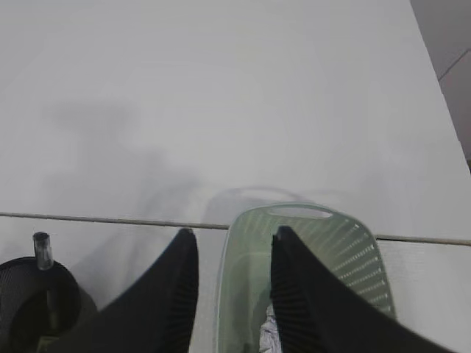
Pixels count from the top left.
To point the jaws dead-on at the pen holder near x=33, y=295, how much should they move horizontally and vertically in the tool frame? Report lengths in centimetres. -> left by 19, down by 19
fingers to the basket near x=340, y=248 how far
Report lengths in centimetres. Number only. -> 29
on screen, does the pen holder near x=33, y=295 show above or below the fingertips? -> below
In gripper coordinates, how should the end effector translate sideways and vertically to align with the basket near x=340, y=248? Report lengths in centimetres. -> right by 12, down by 17
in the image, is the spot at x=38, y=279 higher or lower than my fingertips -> lower
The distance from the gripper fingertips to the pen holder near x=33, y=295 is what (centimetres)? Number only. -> 31
